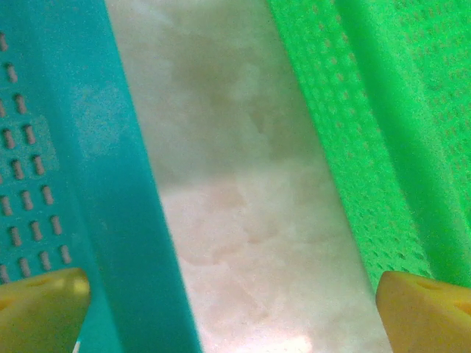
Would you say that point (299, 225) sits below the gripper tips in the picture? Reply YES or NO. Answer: NO
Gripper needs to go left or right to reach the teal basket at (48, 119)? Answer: Left
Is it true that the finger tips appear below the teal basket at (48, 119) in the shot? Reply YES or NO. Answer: YES
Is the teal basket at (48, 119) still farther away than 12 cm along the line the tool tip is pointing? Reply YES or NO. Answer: NO
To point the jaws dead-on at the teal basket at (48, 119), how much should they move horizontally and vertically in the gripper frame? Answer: 8.5 cm left and 3.9 cm up
